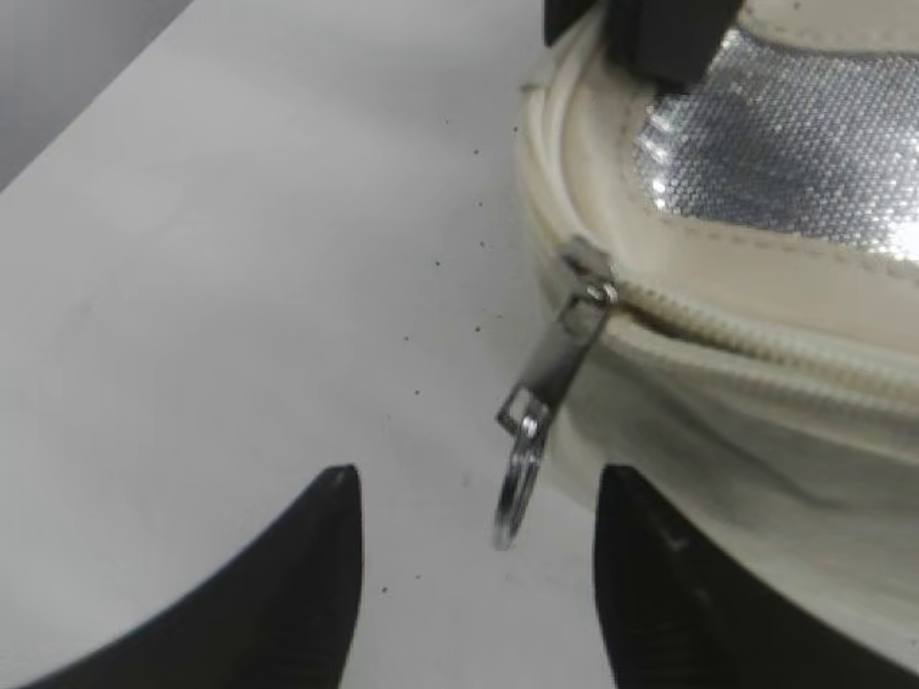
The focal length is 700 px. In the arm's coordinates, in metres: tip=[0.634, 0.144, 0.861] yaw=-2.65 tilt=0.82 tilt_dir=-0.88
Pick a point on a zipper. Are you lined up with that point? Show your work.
Zipper: pixel (747, 338)
Spot straight below the gripper: (544, 585)
Gap right in the image ≈ 0.045 m
Gap up in the image ≈ 0.024 m
Image right, in the arm's axes = (cos(yaw), sin(yaw)) = (cos(-2.65), sin(-2.65)) = (-0.882, -0.472)
Image up, in the arm's axes = (-sin(yaw), cos(yaw)) = (0.472, -0.882)
Move = gap right * image right + gap up * image up = 0.045 * (-0.882, -0.472) + 0.024 * (0.472, -0.882) = (-0.028, -0.042) m
New position = tip + move = (0.634, 0.144) + (-0.028, -0.042) = (0.606, 0.102) m
Distance to move = sqrt((-0.028)^2 + (-0.042)^2) = 0.050 m
Lined up (within 0.02 m)? 0.050 >= 0.02, so no
